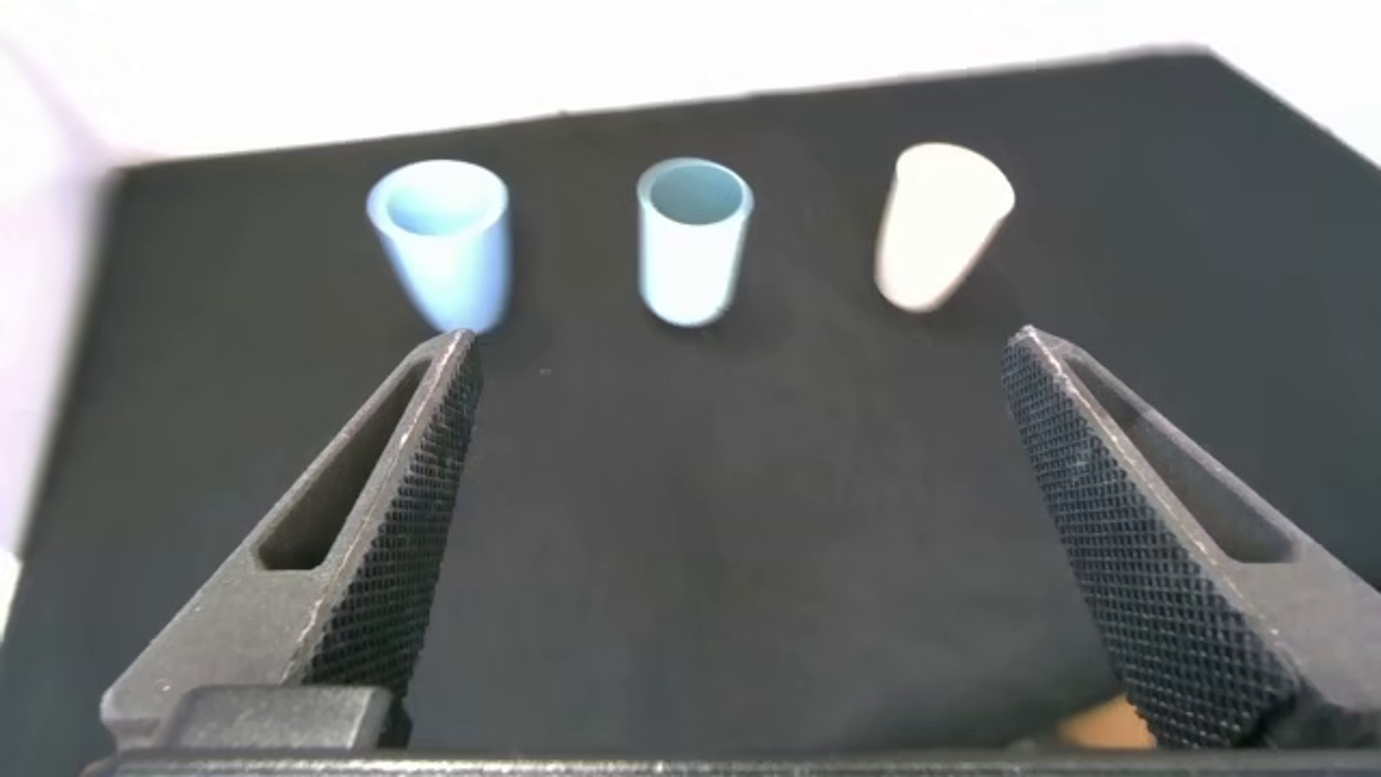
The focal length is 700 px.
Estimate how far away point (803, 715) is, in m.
0.359
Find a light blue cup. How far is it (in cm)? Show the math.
Position in the image: (439, 201)
Endpoints: (386, 248), (509, 244)
Size in pixels = sqrt((509 - 386)^2 + (248 - 244)^2) = 123 px
Real size ≈ 7.5 cm
Depth = focal length * real size / size in pixels = 700 * 7.5 / 123 = 42.7 cm
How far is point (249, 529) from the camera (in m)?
0.404
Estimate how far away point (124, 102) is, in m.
0.569
